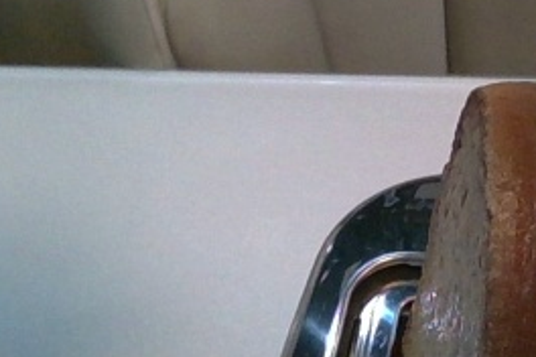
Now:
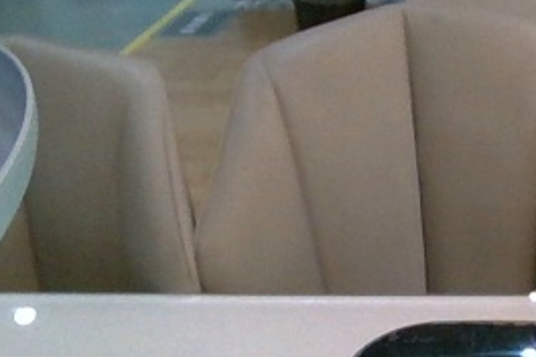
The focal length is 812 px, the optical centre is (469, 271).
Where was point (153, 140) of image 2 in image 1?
out of view
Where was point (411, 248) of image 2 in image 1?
[428, 7]
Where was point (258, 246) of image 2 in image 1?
[242, 5]
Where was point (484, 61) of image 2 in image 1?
out of view
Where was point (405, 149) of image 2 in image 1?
out of view
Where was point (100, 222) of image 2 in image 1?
out of view
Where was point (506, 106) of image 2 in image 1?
out of view
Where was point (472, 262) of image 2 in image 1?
[501, 24]
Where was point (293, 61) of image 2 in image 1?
out of view
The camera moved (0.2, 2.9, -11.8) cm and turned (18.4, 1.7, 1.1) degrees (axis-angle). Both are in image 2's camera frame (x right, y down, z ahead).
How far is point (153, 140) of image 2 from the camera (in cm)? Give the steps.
In image 1: out of view, so can't triangulate
Depth by eye ≈ 78.1 cm
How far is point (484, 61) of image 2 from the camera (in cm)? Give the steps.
In image 1: out of view, so can't triangulate
Depth by eye ≈ 86.5 cm
